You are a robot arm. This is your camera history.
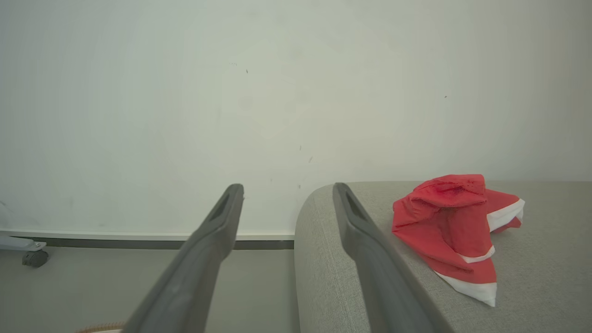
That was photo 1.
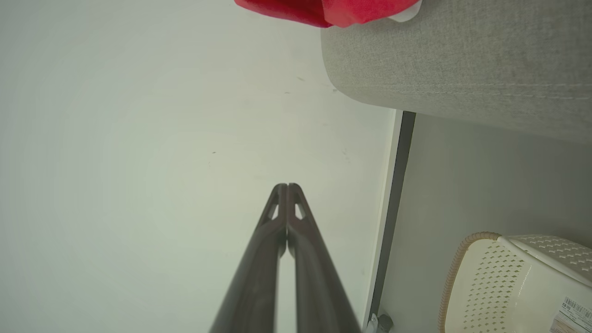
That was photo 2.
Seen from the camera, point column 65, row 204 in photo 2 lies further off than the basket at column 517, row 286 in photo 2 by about 20.5 cm.
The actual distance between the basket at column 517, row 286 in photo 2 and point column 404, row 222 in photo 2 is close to 37.5 cm.
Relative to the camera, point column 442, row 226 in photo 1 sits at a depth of 31.8 cm.
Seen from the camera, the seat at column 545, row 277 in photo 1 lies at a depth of 27.2 cm.
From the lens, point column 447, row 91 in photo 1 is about 61.9 cm away.
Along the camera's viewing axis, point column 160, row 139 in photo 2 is 58.5 cm out.
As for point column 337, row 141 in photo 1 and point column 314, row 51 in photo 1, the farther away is point column 337, row 141 in photo 1.
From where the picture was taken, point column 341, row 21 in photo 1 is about 54.5 cm away.
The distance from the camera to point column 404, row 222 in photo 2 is 76.7 cm.
